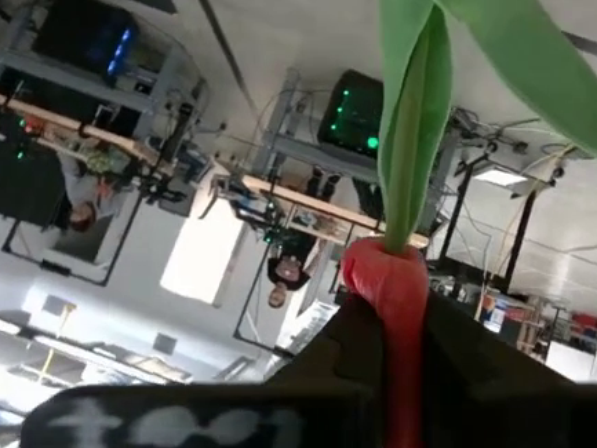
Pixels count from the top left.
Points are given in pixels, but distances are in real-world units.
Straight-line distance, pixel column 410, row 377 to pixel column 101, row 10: 3.6 metres.
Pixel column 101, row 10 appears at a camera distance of 3.1 metres.
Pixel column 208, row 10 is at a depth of 2.7 metres.
